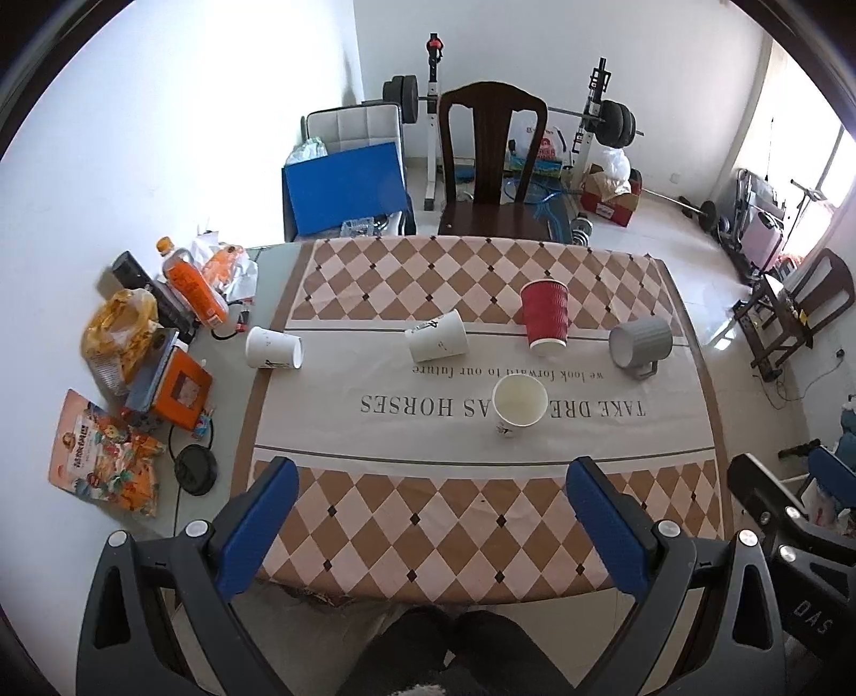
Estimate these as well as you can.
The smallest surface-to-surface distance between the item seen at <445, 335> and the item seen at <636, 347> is 26.6 centimetres.
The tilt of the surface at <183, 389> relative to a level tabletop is 89 deg.
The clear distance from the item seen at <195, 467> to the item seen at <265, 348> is 16.7 centimetres.
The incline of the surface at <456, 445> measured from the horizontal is 0 deg.
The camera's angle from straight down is 31 deg.
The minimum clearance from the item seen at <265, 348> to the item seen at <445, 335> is 18.2 centimetres.
